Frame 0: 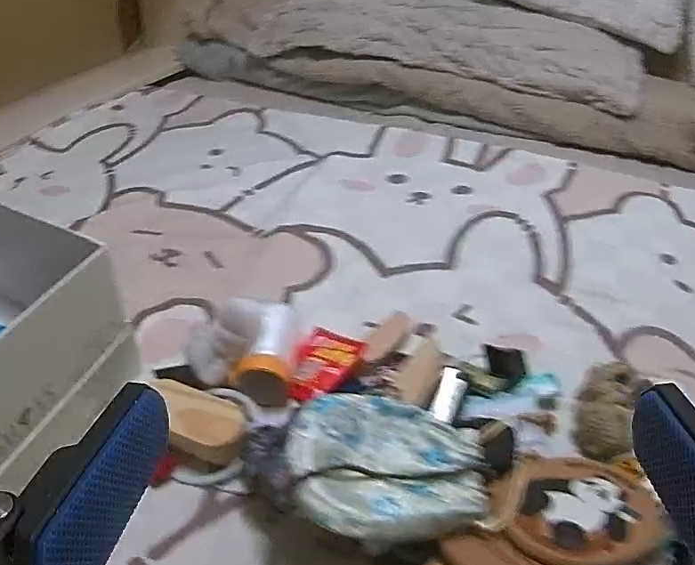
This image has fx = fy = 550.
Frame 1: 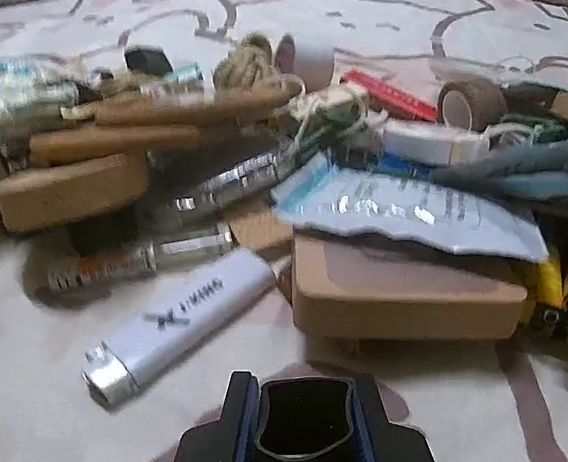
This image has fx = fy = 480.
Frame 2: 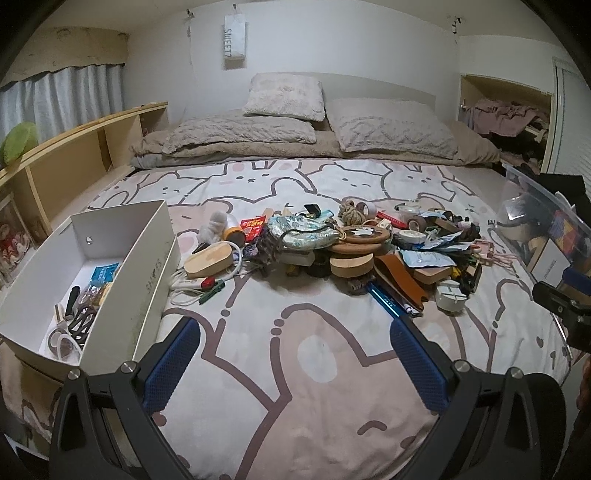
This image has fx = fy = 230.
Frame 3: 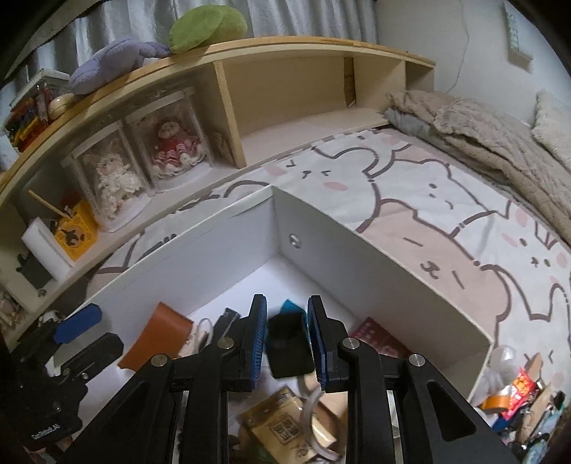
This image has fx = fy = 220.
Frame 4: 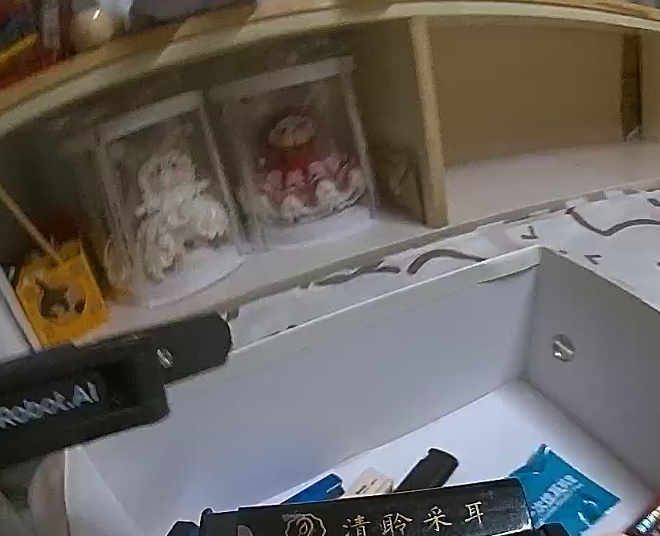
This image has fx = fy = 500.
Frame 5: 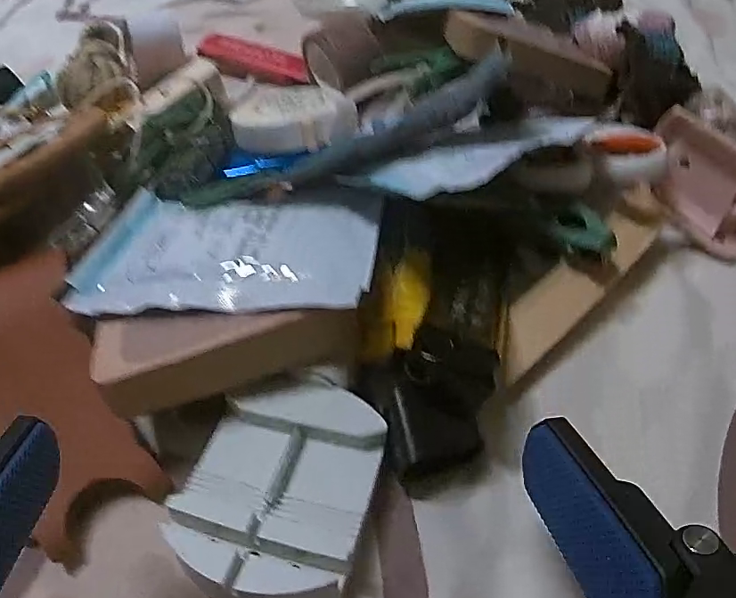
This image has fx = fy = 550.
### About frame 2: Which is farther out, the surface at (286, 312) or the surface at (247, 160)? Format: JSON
{"result": "surface at (247, 160)"}

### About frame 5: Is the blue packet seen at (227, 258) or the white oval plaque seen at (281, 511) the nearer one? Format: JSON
{"result": "white oval plaque"}

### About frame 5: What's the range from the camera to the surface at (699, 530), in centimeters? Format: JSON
{"result_cm": 7.3}

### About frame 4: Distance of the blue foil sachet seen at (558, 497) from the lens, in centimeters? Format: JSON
{"result_cm": 24.3}

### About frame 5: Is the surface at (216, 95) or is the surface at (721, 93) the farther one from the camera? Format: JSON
{"result": "surface at (216, 95)"}

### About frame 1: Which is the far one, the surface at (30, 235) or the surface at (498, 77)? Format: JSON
{"result": "surface at (498, 77)"}

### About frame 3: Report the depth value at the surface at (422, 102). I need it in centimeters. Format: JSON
{"result_cm": 53.0}

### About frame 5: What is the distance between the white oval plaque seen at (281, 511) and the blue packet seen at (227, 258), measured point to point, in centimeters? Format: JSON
{"result_cm": 7.4}

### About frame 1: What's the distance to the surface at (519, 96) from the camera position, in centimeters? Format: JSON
{"result_cm": 25.9}

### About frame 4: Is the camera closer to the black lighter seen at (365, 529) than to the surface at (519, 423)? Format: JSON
{"result": true}

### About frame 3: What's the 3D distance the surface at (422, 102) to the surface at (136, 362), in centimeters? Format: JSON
{"result_cm": 94.8}

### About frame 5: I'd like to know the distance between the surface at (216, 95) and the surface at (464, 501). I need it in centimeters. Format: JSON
{"result_cm": 22.0}

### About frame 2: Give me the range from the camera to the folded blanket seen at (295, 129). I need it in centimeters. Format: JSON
{"result_cm": 87.3}

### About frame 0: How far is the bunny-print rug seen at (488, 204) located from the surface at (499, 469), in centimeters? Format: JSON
{"result_cm": 38.1}

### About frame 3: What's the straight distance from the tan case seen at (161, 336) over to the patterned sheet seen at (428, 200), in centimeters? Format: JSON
{"result_cm": 50.3}

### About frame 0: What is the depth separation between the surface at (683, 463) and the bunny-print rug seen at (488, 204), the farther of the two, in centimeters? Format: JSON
{"result_cm": 53.4}

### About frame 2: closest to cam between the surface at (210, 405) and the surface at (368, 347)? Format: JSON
{"result": "surface at (210, 405)"}

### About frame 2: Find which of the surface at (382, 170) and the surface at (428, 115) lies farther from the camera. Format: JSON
{"result": "surface at (428, 115)"}

